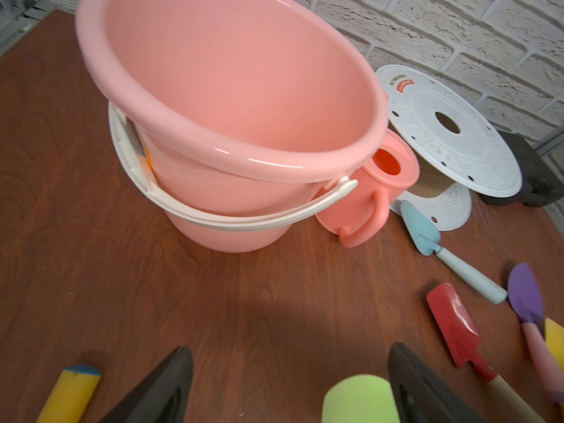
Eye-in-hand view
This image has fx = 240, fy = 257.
Question: Which of the two, the spot at pixel <503, 256> or the spot at pixel <102, 85>, is further from the camera?
Answer: The spot at pixel <503, 256>.

Question: In this image, is the spot at pixel <311, 380> over 500 mm away from the camera? (yes/no)
Answer: No.

Question: Depth reading at the spot at pixel <337, 69>?
Answer: ~239 mm.

Question: Check if the spot at pixel <176, 398> is closer to camera than the spot at pixel <164, 26>. (yes/no)
Answer: Yes.

Question: Any idea how far the spot at pixel <503, 256> is from the spot at pixel <311, 380>?
Answer: ~435 mm.

Question: How far back from the lens is the spot at pixel <186, 310>?
Answer: ~239 mm.

